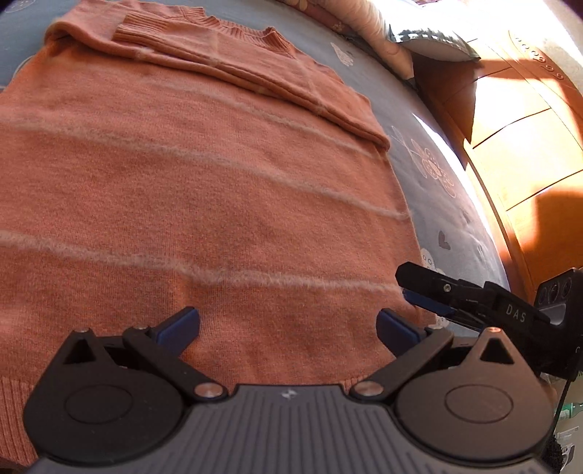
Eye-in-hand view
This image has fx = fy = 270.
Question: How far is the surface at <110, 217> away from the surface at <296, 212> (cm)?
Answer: 14.3 centimeters

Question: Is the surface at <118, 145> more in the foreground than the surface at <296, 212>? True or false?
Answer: True

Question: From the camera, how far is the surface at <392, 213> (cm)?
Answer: 30.9 centimeters

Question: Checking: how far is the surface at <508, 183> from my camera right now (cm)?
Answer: 63.2 centimeters

